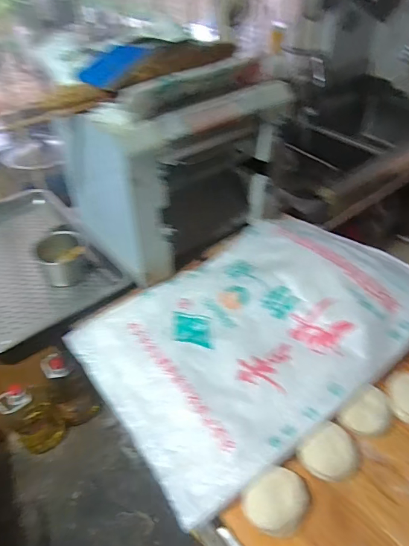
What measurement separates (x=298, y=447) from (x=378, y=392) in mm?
200

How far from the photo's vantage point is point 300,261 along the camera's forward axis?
940mm

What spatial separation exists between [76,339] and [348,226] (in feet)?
7.169

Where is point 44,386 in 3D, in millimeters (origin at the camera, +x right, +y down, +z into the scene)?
(-623, 442, 1504)

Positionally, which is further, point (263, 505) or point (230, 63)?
point (230, 63)

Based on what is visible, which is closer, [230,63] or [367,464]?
[367,464]

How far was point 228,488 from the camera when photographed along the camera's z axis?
2.083 ft

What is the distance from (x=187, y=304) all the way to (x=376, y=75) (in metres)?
1.933

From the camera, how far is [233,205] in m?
1.155

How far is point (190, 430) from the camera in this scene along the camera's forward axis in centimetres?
70.8

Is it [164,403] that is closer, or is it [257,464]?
[257,464]

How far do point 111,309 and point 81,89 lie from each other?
499 millimetres

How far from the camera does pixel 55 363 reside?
1.479 m

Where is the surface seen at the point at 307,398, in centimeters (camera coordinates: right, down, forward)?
(19.6, 23.9, 73.6)

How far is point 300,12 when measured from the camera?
6.232ft

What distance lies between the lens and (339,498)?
2.085 feet

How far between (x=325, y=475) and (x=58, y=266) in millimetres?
808

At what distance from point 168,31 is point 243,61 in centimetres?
39.0

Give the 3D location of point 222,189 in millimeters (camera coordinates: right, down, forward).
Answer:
(54, -242, 1128)

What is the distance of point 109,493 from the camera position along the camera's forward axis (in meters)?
1.442

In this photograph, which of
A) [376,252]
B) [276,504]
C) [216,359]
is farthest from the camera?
[376,252]

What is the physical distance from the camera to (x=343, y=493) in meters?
0.641

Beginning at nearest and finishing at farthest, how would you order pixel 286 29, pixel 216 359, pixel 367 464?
pixel 367 464, pixel 216 359, pixel 286 29
